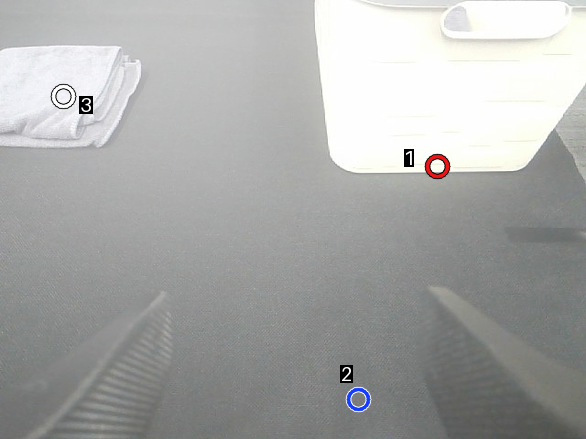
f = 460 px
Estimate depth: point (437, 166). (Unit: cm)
47.6 cm
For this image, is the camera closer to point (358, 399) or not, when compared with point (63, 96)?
yes
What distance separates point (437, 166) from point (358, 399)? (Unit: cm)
24.9 cm
